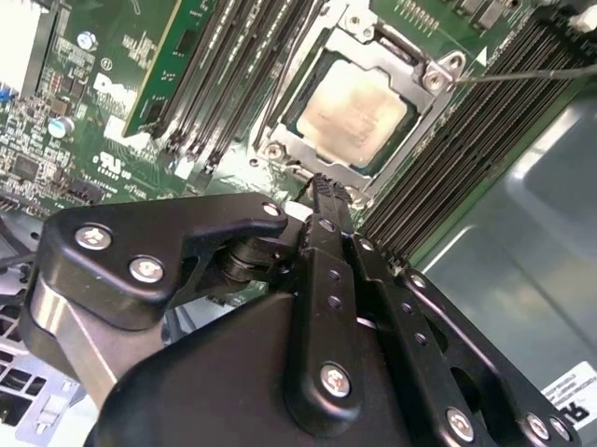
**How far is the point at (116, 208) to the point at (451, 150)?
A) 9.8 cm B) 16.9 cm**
B

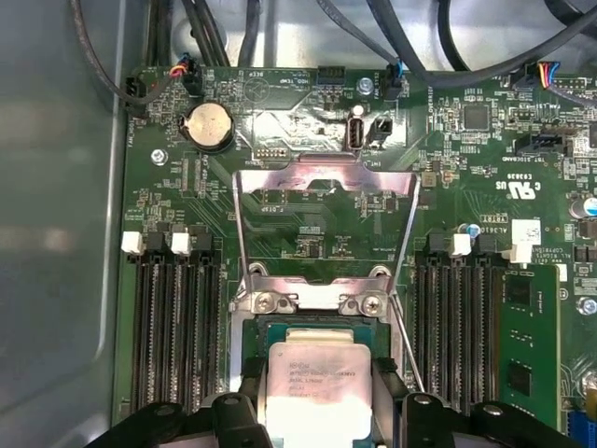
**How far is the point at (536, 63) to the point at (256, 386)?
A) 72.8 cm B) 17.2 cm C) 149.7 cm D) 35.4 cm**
B

